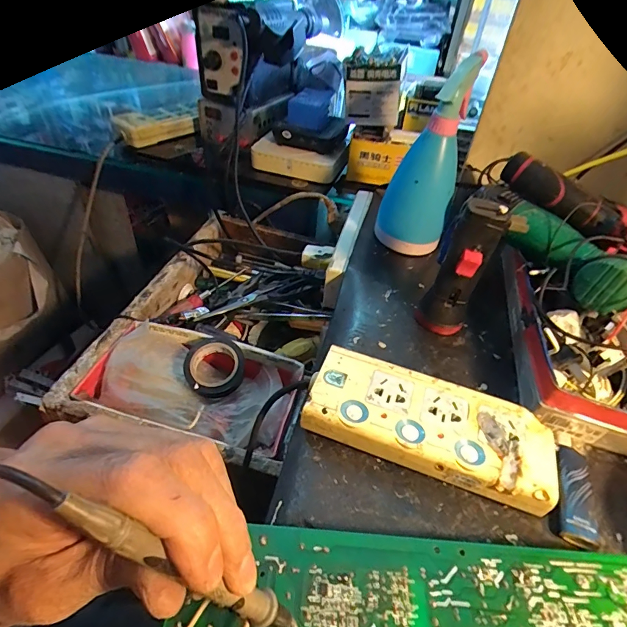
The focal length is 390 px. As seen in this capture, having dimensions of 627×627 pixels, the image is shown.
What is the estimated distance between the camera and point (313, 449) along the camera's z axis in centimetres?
29.1

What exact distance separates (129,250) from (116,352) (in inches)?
21.83

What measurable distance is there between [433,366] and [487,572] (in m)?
0.175

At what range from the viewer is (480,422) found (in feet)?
0.928

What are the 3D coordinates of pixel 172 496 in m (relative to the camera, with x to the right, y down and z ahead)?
(-0.047, 0.060, 0.130)

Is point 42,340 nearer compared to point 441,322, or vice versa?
point 441,322

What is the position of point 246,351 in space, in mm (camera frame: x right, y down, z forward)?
(-77, 44, 450)

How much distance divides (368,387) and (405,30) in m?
2.578

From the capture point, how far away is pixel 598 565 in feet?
0.702

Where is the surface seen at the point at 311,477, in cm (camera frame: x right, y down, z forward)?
(-0.2, 11.6, 27.6)

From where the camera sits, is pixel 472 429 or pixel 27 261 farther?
pixel 27 261

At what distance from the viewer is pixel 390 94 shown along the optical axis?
548mm

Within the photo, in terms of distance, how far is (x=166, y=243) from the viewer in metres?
0.794

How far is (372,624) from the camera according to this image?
0.193m

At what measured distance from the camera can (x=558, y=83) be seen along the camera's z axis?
1.473 feet

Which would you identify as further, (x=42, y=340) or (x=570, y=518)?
(x=42, y=340)

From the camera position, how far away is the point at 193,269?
1.876 feet

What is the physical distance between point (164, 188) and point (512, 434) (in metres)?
0.728

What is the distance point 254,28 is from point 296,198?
0.226 metres

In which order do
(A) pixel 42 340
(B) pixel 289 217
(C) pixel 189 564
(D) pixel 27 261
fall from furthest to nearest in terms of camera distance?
(A) pixel 42 340 > (D) pixel 27 261 > (B) pixel 289 217 > (C) pixel 189 564

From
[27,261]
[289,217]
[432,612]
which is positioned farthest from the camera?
[27,261]

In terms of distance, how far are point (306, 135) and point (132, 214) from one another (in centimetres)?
46.9

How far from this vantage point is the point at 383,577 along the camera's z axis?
0.208m
